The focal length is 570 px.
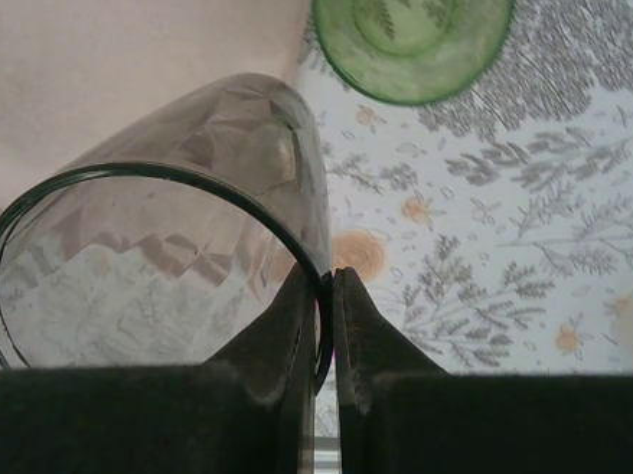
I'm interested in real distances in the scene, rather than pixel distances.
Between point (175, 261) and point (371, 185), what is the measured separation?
0.620 feet

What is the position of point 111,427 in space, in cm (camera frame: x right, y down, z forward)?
(-1.2, 1.1, 3.4)

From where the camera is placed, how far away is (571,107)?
32.1 centimetres

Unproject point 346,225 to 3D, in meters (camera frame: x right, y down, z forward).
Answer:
(0.020, -0.008, 0.365)

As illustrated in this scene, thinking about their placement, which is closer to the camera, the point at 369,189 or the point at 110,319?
the point at 110,319

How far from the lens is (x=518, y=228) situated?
354 millimetres

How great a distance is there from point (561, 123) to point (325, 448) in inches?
11.36

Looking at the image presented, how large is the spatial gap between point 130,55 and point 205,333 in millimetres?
224

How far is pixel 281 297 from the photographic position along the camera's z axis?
0.118 m

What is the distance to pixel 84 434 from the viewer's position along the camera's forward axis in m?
0.034

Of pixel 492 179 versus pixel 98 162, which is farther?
pixel 492 179

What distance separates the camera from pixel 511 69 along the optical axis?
1.037ft

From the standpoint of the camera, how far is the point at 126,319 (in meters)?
0.168

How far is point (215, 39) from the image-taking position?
324mm

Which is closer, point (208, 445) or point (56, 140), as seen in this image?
point (208, 445)

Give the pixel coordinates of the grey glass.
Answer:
(159, 221)

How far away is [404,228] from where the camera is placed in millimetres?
362

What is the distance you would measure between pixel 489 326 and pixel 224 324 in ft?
0.844
